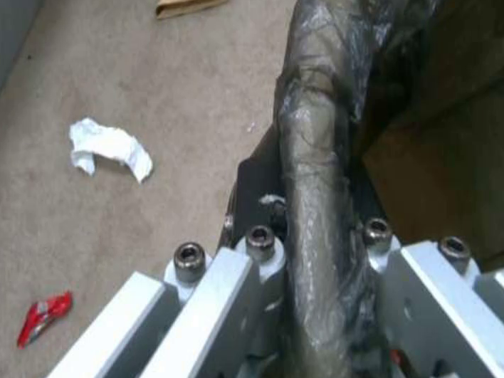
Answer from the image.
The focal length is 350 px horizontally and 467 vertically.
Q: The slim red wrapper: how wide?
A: roughly 3.4 cm
